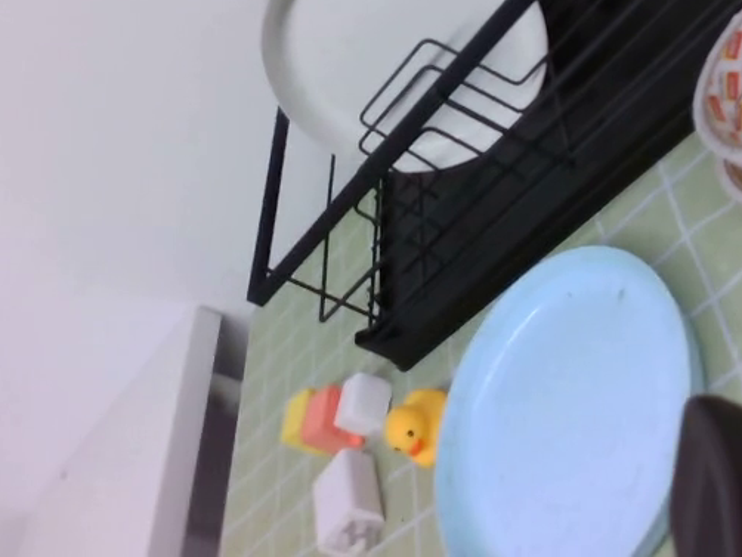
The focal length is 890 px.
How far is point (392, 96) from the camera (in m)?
0.627
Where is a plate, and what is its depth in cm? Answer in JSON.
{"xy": [577, 376], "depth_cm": 48.6}
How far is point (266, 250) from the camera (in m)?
0.642
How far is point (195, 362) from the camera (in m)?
1.030
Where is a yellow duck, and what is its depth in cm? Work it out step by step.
Location: (413, 424)
Edges: (407, 454), (419, 390)
Apparent size = √((419 − 407)² + (454 − 390)²) = 65 px
Real size ≈ 4.2 cm
Distance = focal length × real size ÷ apparent size = 890 × 4.2 ÷ 65 = 57.5 cm
